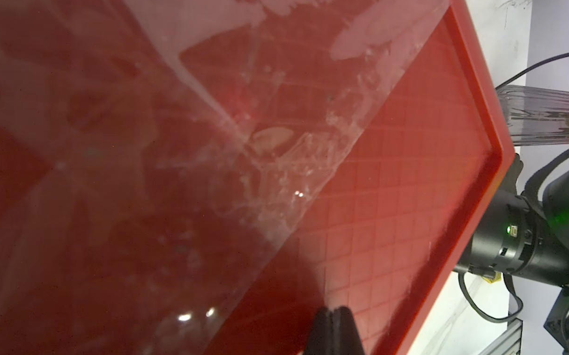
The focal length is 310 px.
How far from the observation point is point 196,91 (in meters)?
0.065

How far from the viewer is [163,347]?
7.0 cm

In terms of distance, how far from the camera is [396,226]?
106 mm

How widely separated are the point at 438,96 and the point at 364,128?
0.037m

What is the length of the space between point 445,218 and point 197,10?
0.111 m

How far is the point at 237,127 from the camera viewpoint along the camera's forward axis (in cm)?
7.1

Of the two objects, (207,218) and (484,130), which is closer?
(207,218)

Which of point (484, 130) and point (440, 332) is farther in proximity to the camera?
point (440, 332)

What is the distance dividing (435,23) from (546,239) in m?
0.196

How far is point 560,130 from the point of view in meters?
0.421

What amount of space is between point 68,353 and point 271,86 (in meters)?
0.058

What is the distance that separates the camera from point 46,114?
5.6 centimetres

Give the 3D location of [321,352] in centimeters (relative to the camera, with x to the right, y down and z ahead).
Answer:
(1.0, 3.8, 7.8)

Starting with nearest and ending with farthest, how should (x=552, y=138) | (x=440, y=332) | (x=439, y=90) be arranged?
(x=439, y=90), (x=552, y=138), (x=440, y=332)

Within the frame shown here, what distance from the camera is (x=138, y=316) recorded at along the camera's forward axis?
0.066 m

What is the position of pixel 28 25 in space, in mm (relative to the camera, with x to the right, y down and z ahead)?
(-38, -22, 53)

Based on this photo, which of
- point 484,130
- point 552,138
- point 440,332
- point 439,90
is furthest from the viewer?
point 440,332

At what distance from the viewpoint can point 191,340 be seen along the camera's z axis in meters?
0.073

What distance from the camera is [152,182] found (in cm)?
6.1

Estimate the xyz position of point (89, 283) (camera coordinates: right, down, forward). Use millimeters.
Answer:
(-32, 16, 61)

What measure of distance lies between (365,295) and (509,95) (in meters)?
0.543

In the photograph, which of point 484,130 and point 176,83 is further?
point 484,130
